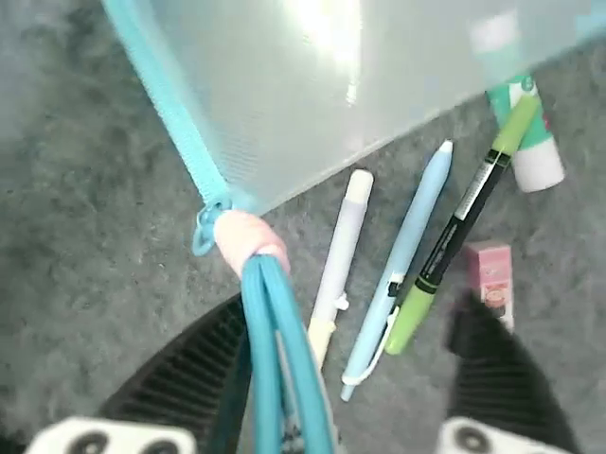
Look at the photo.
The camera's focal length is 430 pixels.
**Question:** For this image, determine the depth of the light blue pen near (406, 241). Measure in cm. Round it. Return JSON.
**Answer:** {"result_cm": 21}

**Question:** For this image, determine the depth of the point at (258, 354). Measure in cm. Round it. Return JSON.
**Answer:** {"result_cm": 10}

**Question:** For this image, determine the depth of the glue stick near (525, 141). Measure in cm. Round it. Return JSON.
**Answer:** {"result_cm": 19}

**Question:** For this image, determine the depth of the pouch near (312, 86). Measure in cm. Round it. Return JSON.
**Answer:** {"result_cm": 20}

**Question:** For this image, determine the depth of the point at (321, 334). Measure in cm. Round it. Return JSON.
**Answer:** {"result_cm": 22}

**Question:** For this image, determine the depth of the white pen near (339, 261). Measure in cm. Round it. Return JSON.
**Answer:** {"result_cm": 21}

